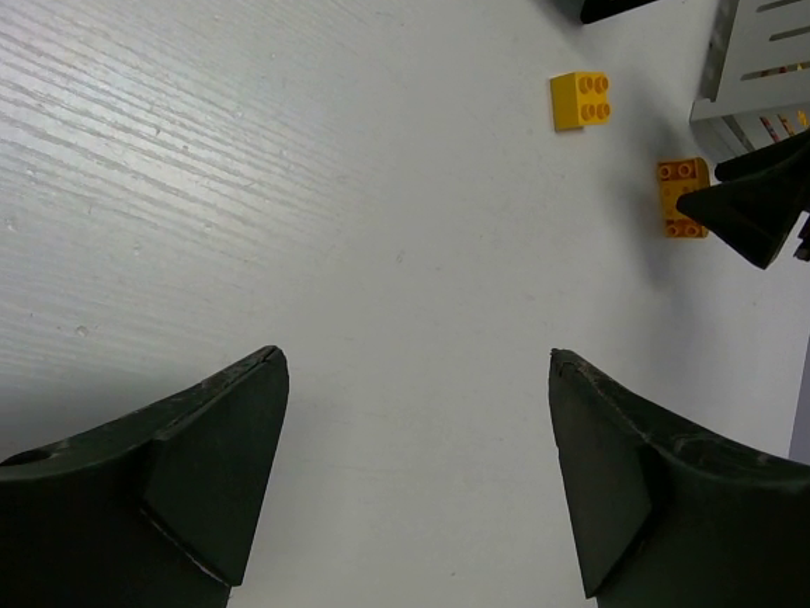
[request] Does the width of the yellow lego near (579, 93) exceed 9 centimetres? Return JSON.
[reply] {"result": false}
[request] what depth is the yellow lego near (579, 93) at
Use centimeters. Return JSON.
[reply] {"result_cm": 33.5}
